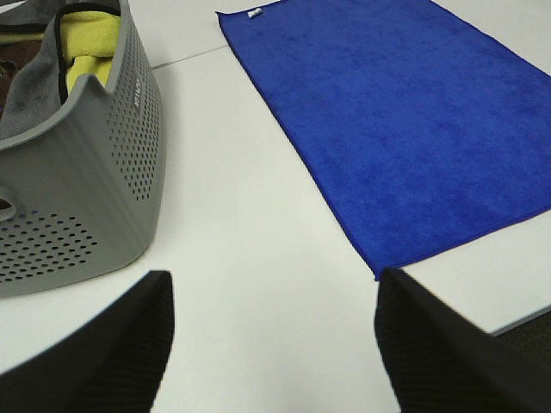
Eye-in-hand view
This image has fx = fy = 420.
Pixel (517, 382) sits 67 millimeters from the camera.
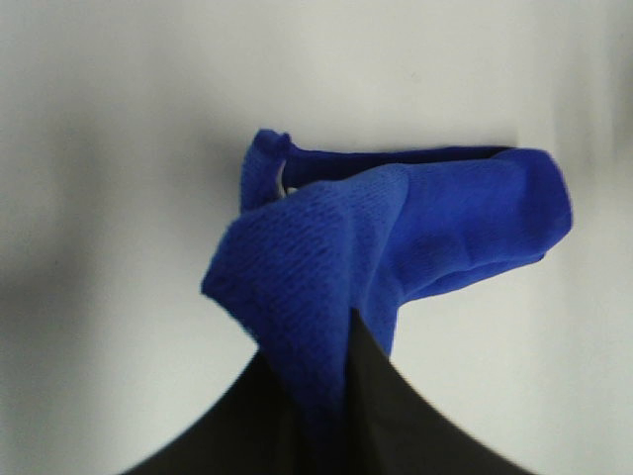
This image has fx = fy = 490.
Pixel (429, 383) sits 339 millimeters from the camera.
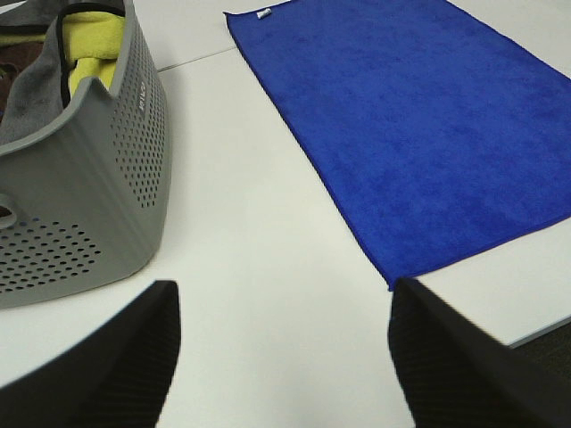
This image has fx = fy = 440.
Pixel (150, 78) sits 534 millimeters from the camera.
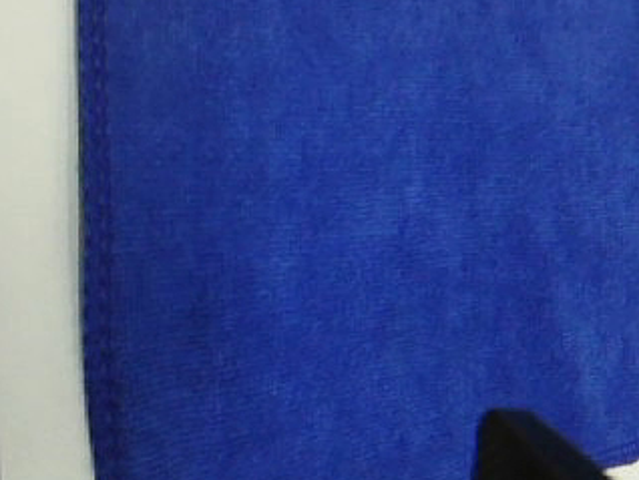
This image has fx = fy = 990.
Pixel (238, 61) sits 189 millimeters from the camera.
